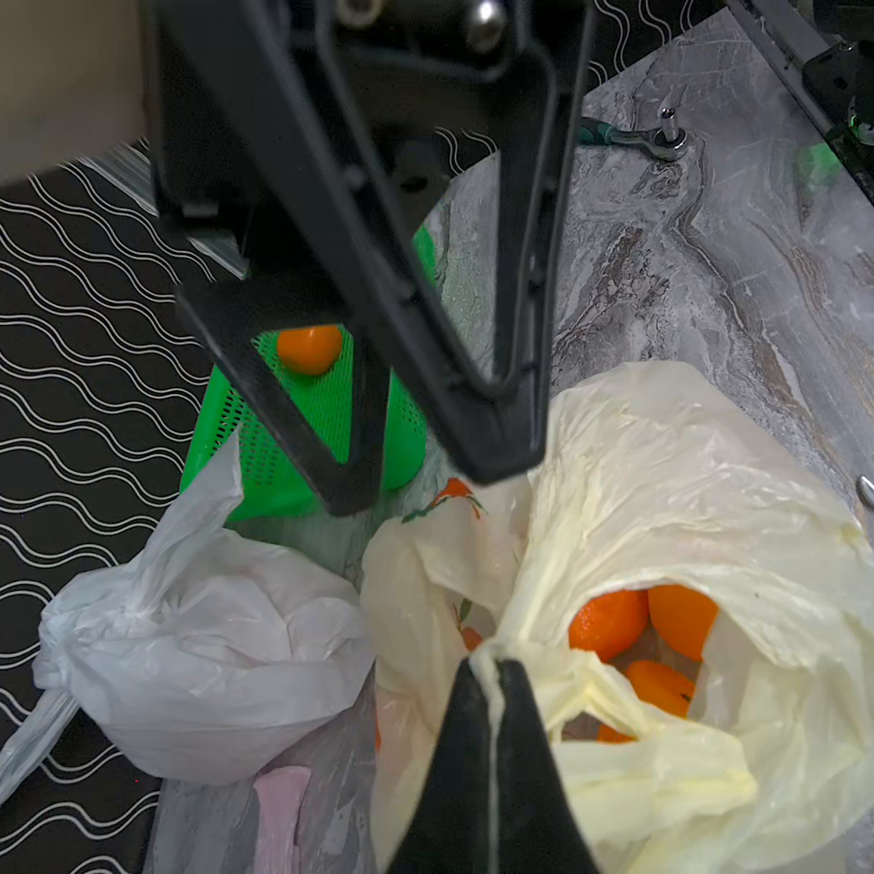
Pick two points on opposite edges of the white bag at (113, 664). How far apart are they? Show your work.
Physical size ≈ 17.1 cm
Edges: (54, 598), (221, 784)
Apparent size = √((221 − 54)² + (784 − 598)²) = 250 px
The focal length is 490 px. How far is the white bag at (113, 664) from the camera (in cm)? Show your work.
Distance = focal length × physical size ÷ apparent size = 490 × 17.1 ÷ 250 = 33.5 cm
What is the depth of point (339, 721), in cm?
40.0
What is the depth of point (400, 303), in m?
0.074
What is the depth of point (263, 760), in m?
0.347
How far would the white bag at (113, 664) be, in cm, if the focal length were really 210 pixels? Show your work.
Distance = focal length × physical size ÷ apparent size = 210 × 17.1 ÷ 250 = 14.4 cm
